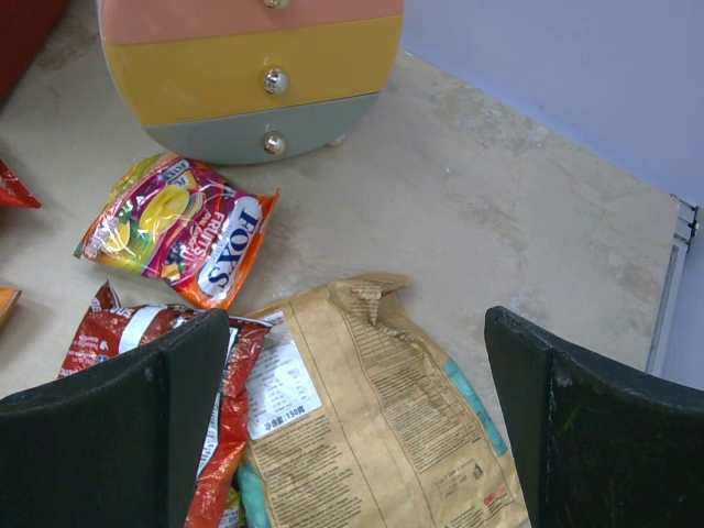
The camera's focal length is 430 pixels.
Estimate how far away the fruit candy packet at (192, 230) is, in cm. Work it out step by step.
Actual size ≈ 14.1 cm
Edges: (109, 197), (254, 256)
Size in the image = √((254 − 109)² + (256 − 197)²) = 157 px
Depth = focal length × actual size ÷ size in the image = 430 × 14.1 ÷ 157 = 38.6 cm
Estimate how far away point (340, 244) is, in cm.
44.9
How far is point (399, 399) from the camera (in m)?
0.358
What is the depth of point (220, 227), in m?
0.389
